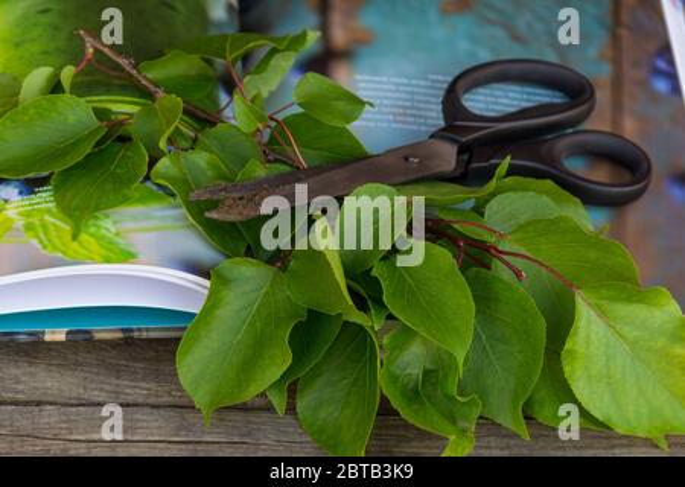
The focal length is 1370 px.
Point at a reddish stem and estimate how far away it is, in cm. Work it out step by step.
Location: (542, 267)
Edge pixels: (498, 250), (577, 288)
Size in the image = sqrt((577 - 498)^2 + (288 - 250)^2) = 88 px
Actual size: about 3.3 cm
Distance from the camera = focal length * actual size / size in the image = 1370 * 3.3 / 88 = 51.4 cm
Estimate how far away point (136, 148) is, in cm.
55.6
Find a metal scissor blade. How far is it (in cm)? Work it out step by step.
Location: (332, 178)
Edge pixels: (192, 197), (454, 154)
Size in the image = sqrt((454 - 192)^2 + (197 - 154)^2) = 266 px
Actual size: about 10.8 cm
Distance from the camera = focal length * actual size / size in the image = 1370 * 10.8 / 266 = 55.6 cm
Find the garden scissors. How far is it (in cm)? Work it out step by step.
Location: (475, 146)
Edge pixels: (192, 197), (630, 142)
Size in the image = sqrt((630 - 192)^2 + (197 - 142)^2) = 441 px
Actual size: about 20.5 cm
Distance from the camera = focal length * actual size / size in the image = 1370 * 20.5 / 441 = 63.7 cm
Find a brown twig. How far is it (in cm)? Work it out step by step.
Location: (134, 73)
Edge pixels: (76, 32), (219, 122)
Size in the image = sqrt((219 - 76)^2 + (122 - 32)^2) = 169 px
Actual size: about 7.3 cm
Distance from the camera = focal length * actual size / size in the image = 1370 * 7.3 / 169 = 59.2 cm
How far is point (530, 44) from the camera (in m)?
0.709
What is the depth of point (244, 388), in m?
0.490
